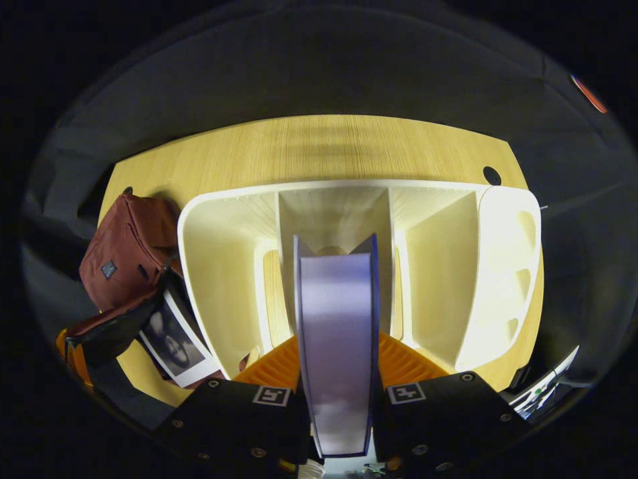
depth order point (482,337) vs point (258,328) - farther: point (258,328)
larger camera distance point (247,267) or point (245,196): point (247,267)
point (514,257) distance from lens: 14.7 cm
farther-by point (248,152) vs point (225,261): 13.9 cm
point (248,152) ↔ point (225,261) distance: 26.1 cm
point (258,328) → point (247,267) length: 11.1 cm
